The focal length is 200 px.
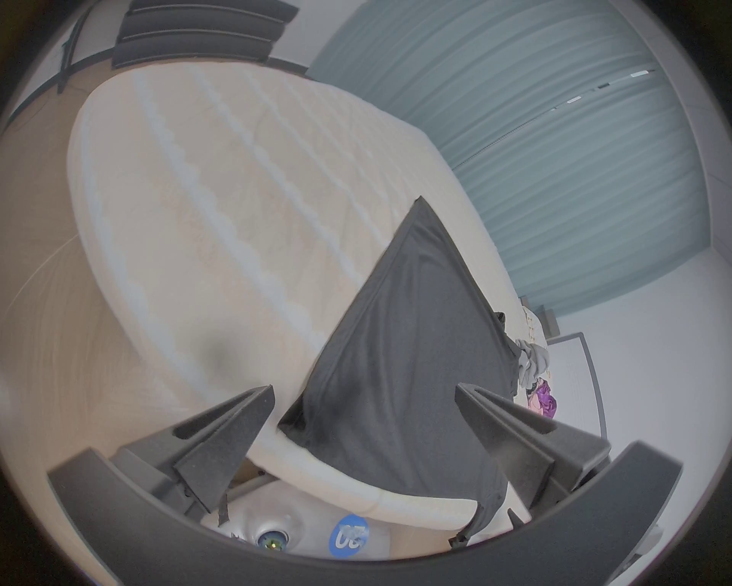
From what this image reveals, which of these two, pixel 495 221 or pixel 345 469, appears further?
pixel 495 221

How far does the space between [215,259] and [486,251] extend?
37.51 inches

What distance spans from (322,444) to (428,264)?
0.273m

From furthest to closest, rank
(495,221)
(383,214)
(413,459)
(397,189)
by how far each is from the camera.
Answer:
(495,221) > (397,189) > (383,214) > (413,459)

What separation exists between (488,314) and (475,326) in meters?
0.113

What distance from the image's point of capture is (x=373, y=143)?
358 millimetres

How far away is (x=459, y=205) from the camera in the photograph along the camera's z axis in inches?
28.10

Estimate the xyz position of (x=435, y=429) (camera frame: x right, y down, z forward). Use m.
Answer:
(0.084, 0.164, 0.200)

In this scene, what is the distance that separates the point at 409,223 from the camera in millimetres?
305

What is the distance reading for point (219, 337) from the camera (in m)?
0.105

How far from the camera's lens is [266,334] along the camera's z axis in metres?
0.125

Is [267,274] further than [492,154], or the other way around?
[492,154]

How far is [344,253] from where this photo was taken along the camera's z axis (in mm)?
197

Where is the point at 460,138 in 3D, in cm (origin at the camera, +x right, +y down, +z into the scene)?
(69.0, -112.4, 112.2)

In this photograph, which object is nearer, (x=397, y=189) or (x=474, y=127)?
(x=397, y=189)

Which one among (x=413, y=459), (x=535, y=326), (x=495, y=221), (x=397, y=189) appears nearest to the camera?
(x=413, y=459)

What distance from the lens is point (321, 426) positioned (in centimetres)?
12.5

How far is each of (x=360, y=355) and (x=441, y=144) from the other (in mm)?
1665

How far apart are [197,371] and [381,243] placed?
22.6 centimetres

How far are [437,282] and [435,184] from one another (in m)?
0.440

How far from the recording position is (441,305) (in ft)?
0.961

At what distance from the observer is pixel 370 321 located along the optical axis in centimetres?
18.6

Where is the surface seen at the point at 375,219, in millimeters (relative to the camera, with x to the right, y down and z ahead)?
(14, -98, 255)
